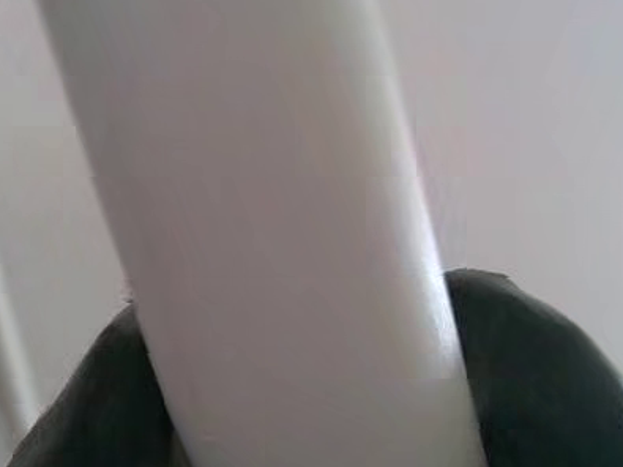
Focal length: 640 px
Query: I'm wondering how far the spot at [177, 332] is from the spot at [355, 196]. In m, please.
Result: ~0.022m
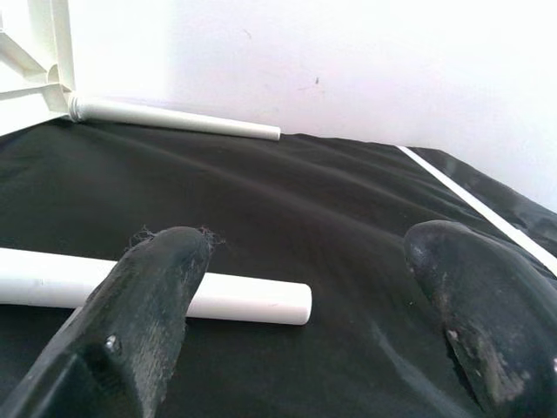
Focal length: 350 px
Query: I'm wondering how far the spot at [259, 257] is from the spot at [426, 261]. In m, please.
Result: ~0.238m
